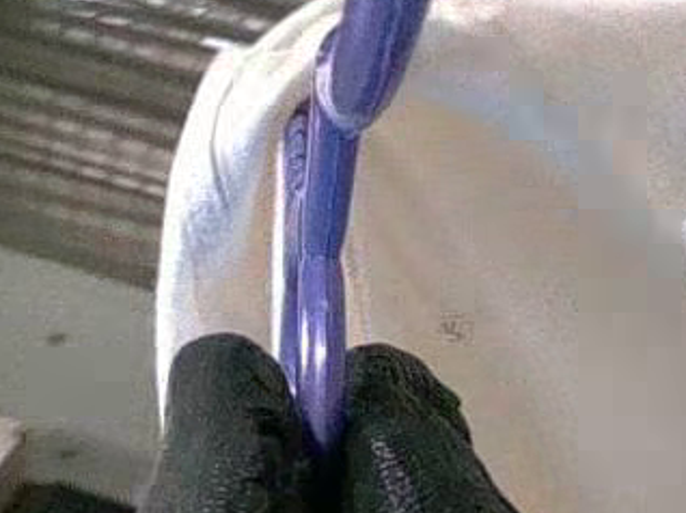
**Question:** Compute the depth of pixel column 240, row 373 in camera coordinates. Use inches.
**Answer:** approximately 3.1 inches

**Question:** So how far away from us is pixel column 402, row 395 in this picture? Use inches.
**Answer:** approximately 3.2 inches

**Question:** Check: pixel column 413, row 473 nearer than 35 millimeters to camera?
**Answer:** no

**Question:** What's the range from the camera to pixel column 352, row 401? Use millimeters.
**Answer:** approximately 83 millimeters

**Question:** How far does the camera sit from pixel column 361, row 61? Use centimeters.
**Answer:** approximately 7.5 centimeters

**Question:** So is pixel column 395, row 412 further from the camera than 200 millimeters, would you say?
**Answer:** no

